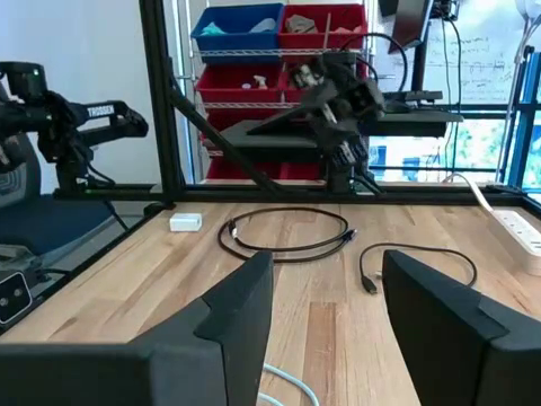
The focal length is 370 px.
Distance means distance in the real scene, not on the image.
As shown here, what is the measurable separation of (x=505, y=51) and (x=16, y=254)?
12.655 feet

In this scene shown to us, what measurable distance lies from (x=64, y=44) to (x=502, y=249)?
328.9cm

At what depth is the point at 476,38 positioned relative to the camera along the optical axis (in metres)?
3.18

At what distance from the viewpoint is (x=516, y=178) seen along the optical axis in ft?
11.07

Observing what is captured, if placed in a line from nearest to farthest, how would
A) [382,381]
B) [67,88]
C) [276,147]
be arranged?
[382,381] → [276,147] → [67,88]

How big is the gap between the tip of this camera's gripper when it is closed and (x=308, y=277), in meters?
0.38

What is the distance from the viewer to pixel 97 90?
3.05 metres

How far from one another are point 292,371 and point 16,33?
10.301ft

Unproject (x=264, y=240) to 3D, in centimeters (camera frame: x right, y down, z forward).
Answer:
(-0.9, 6.1, 59.8)

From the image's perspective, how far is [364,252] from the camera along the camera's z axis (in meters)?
0.54

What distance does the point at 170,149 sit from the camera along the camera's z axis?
30.80 inches

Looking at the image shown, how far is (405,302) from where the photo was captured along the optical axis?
0.286 feet

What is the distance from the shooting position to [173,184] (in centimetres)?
80.5

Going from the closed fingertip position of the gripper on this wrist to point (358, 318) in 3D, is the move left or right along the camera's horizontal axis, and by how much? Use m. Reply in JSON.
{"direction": "right", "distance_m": 0.078}

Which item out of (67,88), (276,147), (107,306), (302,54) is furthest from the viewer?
(67,88)

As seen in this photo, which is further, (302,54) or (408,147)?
(302,54)

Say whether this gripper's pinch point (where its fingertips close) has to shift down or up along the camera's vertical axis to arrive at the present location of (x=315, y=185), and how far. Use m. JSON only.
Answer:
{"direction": "up", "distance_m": 0.058}

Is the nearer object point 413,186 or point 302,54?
point 413,186

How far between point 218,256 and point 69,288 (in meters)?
0.19

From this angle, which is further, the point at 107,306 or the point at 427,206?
the point at 427,206

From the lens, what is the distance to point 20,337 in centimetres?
39.4

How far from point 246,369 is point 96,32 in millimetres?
3396

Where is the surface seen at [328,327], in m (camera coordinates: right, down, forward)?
(0.061, 0.131, 0.380)

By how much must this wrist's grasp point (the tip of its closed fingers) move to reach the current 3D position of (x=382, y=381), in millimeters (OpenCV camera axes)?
(78, 135, 199)

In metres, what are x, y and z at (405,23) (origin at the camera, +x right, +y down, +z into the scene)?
(0.429, -0.572, 1.131)

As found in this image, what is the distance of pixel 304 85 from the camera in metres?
0.58

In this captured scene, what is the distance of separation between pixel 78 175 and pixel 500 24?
12.074ft
